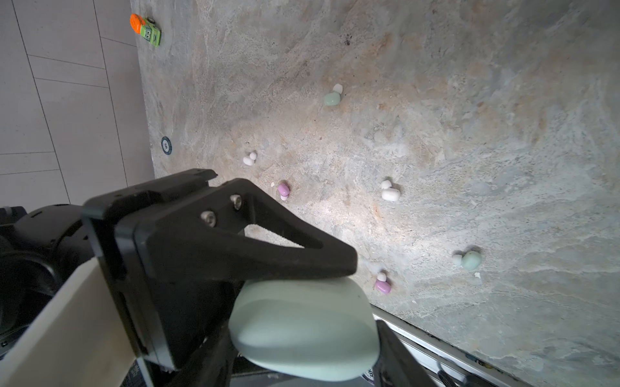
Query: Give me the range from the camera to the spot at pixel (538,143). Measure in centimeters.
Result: 19.9 cm
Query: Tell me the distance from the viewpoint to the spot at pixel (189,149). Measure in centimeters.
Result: 49.0 cm
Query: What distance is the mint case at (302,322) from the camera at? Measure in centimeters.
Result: 8.0 cm
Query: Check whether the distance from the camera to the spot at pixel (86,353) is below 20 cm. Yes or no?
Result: yes
